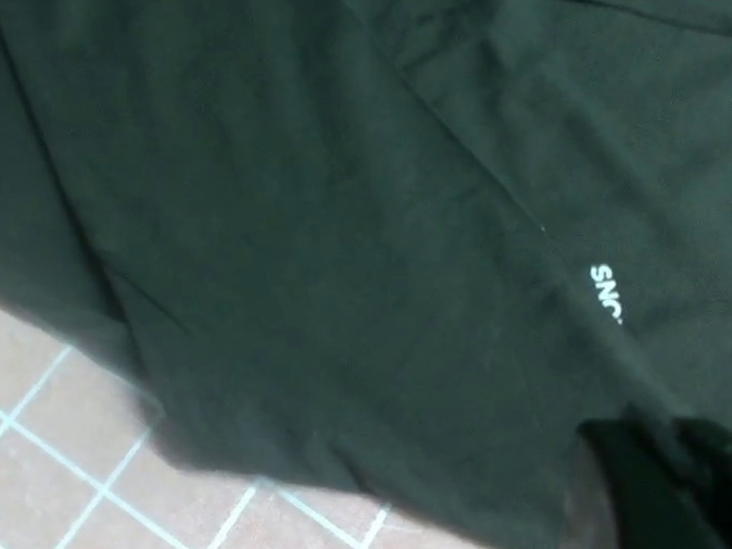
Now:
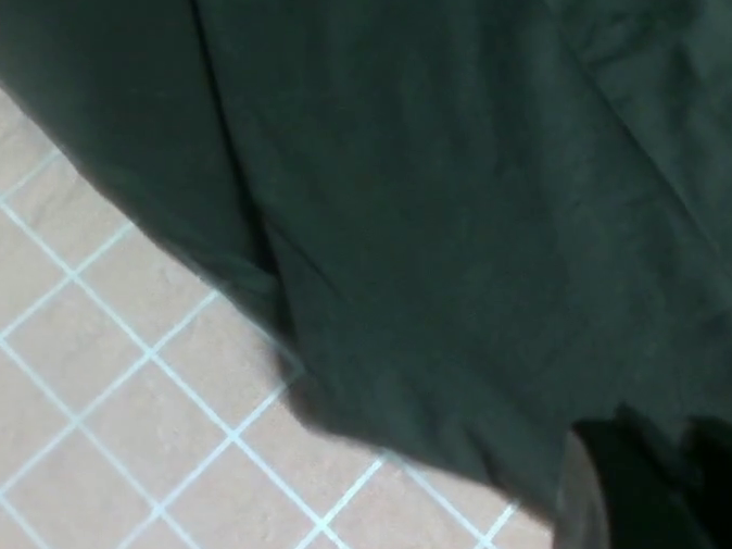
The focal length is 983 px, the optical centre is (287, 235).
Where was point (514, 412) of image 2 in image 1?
[374, 418]
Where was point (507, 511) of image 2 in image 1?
[380, 516]
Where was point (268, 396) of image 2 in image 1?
[134, 443]
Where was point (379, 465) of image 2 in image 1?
[252, 493]
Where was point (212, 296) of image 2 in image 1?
[65, 352]
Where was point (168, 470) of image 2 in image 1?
[41, 535]
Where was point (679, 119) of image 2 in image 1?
[494, 108]
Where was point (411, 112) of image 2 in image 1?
[239, 138]
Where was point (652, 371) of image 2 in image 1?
[498, 355]
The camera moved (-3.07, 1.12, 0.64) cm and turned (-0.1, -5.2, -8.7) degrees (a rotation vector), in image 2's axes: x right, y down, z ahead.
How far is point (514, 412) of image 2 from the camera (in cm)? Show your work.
Same point in image 1: (374, 418)
Lens distortion: small
Corrected for the turn = (374, 418) rotated by (0.1, 5.2, 8.7) degrees = (435, 436)
Disparity in x = 435 - 514 = -79 px
Pixels from centre = 435 - 287 = 148 px
Depth = (focal length · move right - pixels from centre · move ahead) / disparity = (983 · (-3.07) - 148 · 0.64) / (-79) = (-3017.81 - 94.72) / (-79) = -3112.53 / (-79) = 39.4 cm
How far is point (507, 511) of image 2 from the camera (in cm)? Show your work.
Same point in image 1: (380, 516)
Lens distortion: small
Corrected for the turn = (380, 516) rotated by (0.1, 5.2, 8.7) degrees = (426, 535)
Disparity in x = 426 - 507 = -81 px
Pixels from centre = 426 - 287 = 139 px
Depth = (focal length · move right - pixels from centre · move ahead) / disparity = (983 · (-3.07) - 139 · 0.64) / (-81) = (-3017.81 - 88.96) / (-81) = -3106.77 / (-81) = 38.4 cm
